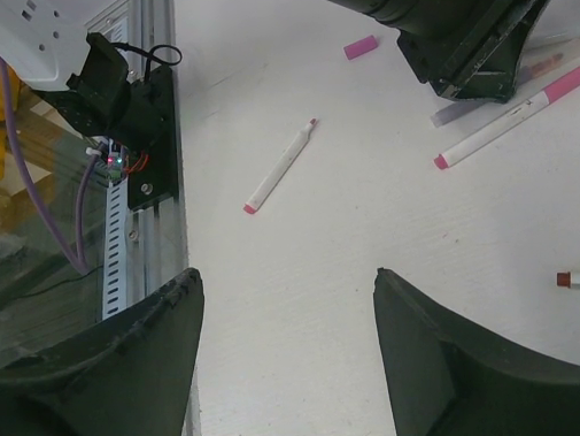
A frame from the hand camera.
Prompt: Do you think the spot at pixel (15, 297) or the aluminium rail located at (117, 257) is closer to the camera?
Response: the aluminium rail located at (117, 257)

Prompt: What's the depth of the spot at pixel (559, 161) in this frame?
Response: roughly 31.9 centimeters

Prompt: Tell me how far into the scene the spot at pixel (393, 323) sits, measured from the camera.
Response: roughly 11.9 centimeters

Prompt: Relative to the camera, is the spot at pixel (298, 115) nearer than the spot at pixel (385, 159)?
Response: no

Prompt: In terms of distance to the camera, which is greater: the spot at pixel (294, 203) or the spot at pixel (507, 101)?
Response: the spot at pixel (294, 203)

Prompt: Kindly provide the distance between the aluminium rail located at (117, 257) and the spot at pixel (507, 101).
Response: roughly 42.9 centimeters

